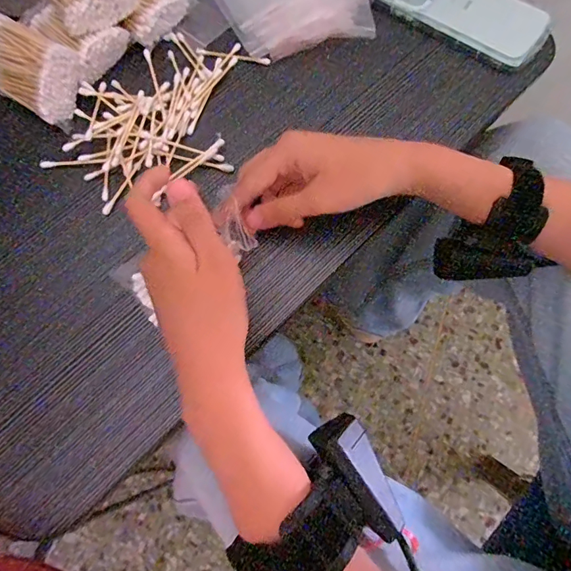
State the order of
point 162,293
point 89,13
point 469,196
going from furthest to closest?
point 89,13, point 469,196, point 162,293

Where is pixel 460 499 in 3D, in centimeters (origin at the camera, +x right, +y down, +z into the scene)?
(28.6, 34.7, 70.7)

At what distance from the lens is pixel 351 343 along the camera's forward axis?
787 mm

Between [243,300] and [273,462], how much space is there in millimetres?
91

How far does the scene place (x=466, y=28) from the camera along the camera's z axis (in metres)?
0.369

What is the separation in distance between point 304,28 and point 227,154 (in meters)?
0.136

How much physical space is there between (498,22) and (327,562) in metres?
0.438

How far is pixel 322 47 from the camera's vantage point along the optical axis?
14.73 inches

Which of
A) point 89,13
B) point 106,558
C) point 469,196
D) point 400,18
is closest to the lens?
point 469,196

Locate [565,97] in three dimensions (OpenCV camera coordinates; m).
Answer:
(0.423, -0.284, 0.626)

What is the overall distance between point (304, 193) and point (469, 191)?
110 millimetres

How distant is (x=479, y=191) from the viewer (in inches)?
10.90

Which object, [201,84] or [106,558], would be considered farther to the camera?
[106,558]

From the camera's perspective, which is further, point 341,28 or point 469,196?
point 341,28

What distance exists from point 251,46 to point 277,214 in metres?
0.183

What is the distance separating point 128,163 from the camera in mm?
340

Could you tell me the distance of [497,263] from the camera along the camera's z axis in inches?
12.72

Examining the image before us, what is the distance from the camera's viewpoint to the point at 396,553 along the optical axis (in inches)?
10.98

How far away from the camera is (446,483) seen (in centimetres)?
71.4

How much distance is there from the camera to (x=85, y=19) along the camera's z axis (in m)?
0.340

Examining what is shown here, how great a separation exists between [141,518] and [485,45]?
810 millimetres

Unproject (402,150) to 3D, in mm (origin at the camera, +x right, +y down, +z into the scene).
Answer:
(77, -89, 276)

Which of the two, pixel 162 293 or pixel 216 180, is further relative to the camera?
pixel 216 180
